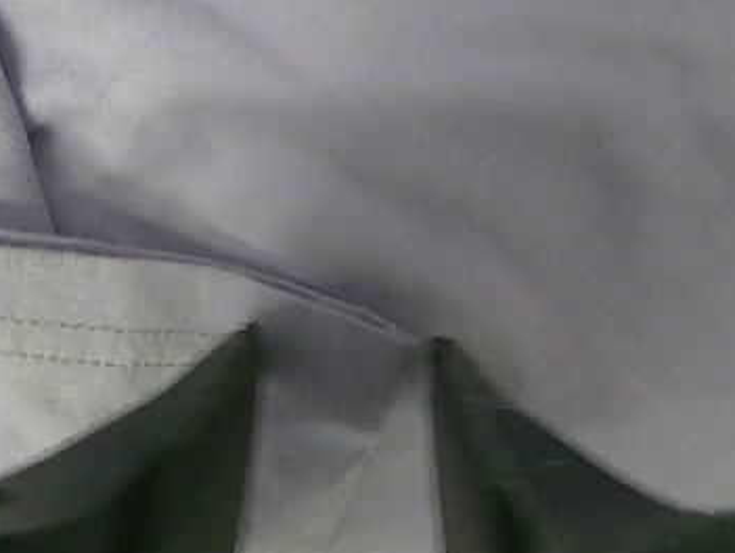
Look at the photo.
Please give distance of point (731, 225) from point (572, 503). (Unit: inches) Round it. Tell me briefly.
The Euclidean distance from point (731, 225) to point (572, 503) measures 4 in.
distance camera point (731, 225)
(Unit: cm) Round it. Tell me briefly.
The camera sees point (731, 225) at a depth of 15 cm.
